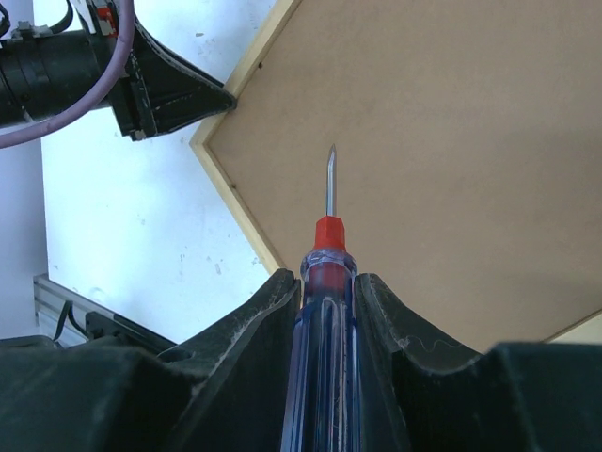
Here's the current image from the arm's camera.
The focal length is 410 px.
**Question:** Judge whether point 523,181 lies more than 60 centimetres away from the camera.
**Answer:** no

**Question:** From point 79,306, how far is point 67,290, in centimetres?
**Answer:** 5.8

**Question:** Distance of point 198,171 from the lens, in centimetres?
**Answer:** 44.4

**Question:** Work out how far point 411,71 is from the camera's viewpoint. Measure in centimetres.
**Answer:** 27.9

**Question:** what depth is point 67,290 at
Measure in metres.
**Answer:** 0.686

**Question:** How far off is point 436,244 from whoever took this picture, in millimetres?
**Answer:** 280

